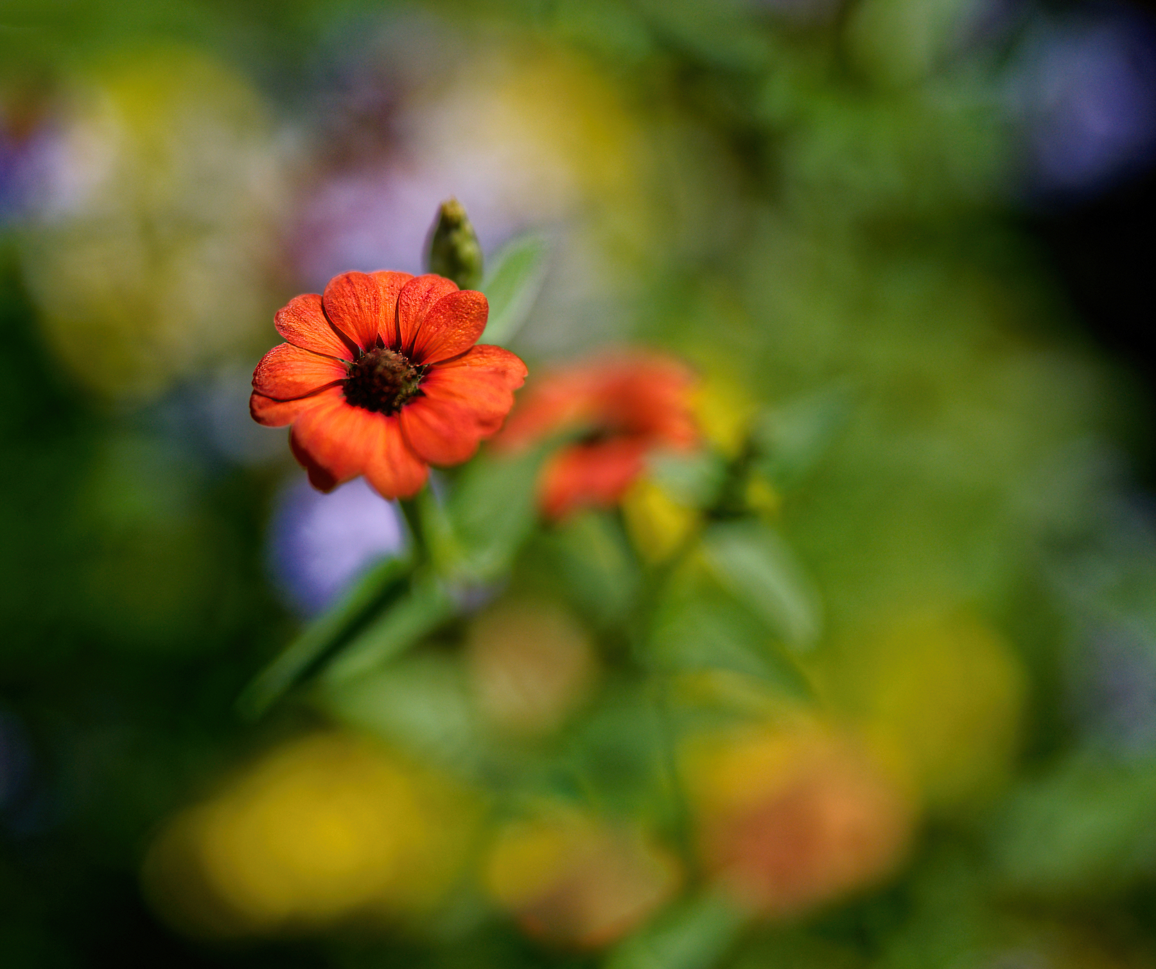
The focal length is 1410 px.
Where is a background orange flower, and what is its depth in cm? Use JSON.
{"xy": [604, 426], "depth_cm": 25.2}
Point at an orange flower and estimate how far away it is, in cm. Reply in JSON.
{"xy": [385, 380], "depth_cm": 20.0}
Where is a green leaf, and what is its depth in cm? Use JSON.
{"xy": [324, 635], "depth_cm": 22.8}
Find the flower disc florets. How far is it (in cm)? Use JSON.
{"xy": [383, 382], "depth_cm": 20.0}
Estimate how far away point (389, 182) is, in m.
0.371
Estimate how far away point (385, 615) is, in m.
0.233
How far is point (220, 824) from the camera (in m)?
0.349
